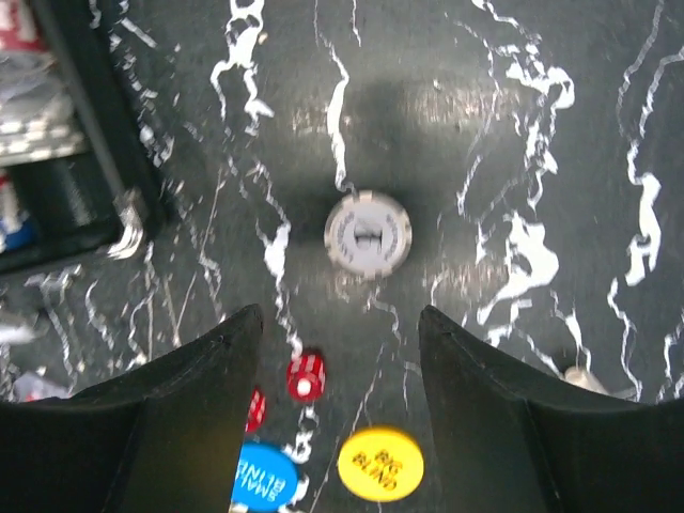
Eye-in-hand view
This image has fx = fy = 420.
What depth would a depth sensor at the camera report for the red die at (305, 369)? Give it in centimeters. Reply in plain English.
22.2 cm.
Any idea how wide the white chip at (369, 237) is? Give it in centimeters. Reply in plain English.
Maybe 3.9 cm.
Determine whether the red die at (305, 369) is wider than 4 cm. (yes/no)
no
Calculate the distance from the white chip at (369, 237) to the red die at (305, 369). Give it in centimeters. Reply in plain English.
Estimated: 8.1 cm.
